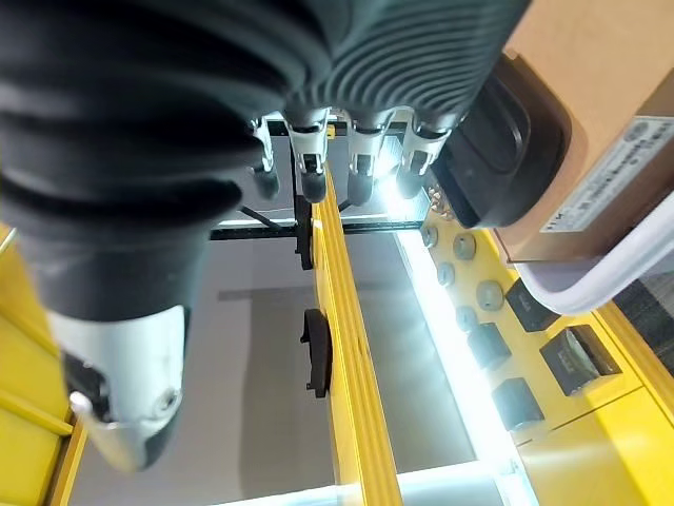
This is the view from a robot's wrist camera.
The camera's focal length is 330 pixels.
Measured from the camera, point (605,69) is 25.0 cm away.
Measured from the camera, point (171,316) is 6.8 cm away.
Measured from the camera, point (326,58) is 6.9 cm away.
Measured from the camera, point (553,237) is 30.9 cm away.
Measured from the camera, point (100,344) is 6.3 cm away.
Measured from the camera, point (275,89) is 6.5 cm away.
